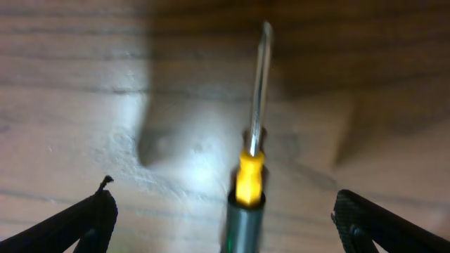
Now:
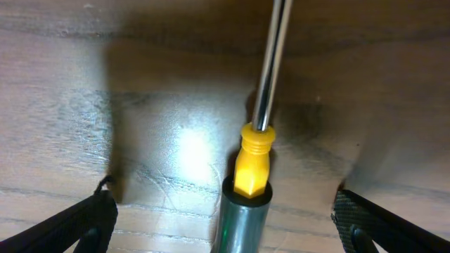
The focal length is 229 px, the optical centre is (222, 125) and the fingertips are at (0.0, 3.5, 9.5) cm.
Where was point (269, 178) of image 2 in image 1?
[264, 190]
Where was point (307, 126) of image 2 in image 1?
[289, 150]
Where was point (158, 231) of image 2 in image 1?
[178, 234]
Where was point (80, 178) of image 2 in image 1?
[118, 192]
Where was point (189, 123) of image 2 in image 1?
[201, 149]
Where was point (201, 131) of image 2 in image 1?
[210, 155]
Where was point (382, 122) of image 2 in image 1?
[346, 146]
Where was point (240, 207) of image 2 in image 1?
[241, 212]
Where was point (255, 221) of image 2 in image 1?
[253, 224]
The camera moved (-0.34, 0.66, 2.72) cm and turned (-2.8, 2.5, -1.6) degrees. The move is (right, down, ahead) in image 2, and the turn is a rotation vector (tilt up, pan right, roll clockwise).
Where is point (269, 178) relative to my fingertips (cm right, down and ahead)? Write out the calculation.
In image 1: (264, 190)
Lens distortion: small
Without the rotation = (264, 190) rotated by (2.8, -2.5, 1.6) degrees = (252, 179)
Disparity in x = 252 - 269 = -17 px
Pixels from centre = 252 - 222 = 30 px
Depth = (focal length * move right - pixels from centre * move ahead) / disparity = (229 * (-0.34) - 30 * 2.72) / (-17) = (-77.86 - 81.6) / (-17) = -159.46 / (-17) = 9.4 cm
Right of the camera = (x - centre x) * depth / focal length = (269 - 222) * 9.4 / 229 = 1.9 cm
Down from the camera = (y - centre y) * depth / focal length = (178 - 125) * 9.4 / 229 = 2.2 cm
Offset = (right, down, depth) - fingertips = (1.9, 2.2, 9.4) - (0.0, 3.5, 9.5) = (1.9, -1.3, -0.1) cm
Is that point where the fingertips would close? maybe
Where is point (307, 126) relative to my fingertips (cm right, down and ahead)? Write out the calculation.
In image 1: (289, 150)
Lens distortion: small
Without the rotation = (289, 150) rotated by (2.8, -2.5, 1.6) degrees = (277, 140)
Disparity in x = 277 - 307 = -30 px
Pixels from centre = 277 - 222 = 55 px
Depth = (focal length * move right - pixels from centre * move ahead) / disparity = (229 * (-0.34) - 55 * 2.72) / (-30) = (-77.86 - 149.6) / (-30) = -227.46 / (-30) = 7.6 cm
Right of the camera = (x - centre x) * depth / focal length = (307 - 222) * 7.6 / 229 = 2.8 cm
Down from the camera = (y - centre y) * depth / focal length = (126 - 125) * 7.6 / 229 = 0.0 cm
Offset = (right, down, depth) - fingertips = (2.8, 0.0, 7.6) - (0.0, 3.5, 9.5) = (2.8, -3.5, -1.9) cm
Is that point where the fingertips would close? no
